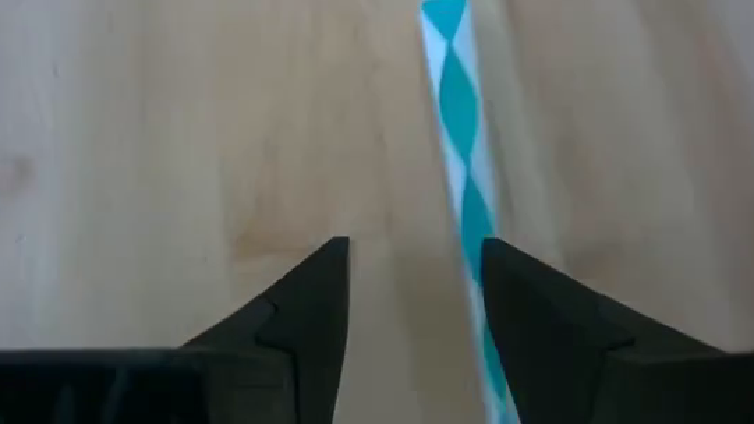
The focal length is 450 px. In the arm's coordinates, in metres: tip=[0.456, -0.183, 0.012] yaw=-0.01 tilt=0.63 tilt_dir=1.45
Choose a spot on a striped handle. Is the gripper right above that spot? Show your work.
Striped handle: pixel (463, 161)
Spot straight below the gripper: (411, 260)
Offset right in the image ≈ 0.015 m
Offset up in the image ≈ 0.027 m
Image right, in the arm's axes = (cos(yaw), sin(yaw)) = (cos(-0.01), sin(-0.01)) = (1.000, -0.010)
Image up, in the arm's axes = (-sin(yaw), cos(yaw)) = (0.010, 1.000)
Move = offset right * image right + offset up * image up = 0.015 * (1.000, -0.010) + 0.027 * (0.010, 1.000) = (0.015, 0.027) m
Target = tip + move = (0.456, -0.183) + (0.015, 0.027) = (0.471, -0.156) m
Distance to move = sqrt(0.015^2 + 0.027^2) = 0.031 m
Lined up (within 0.02 m)? 0.031 >= 0.02, so no
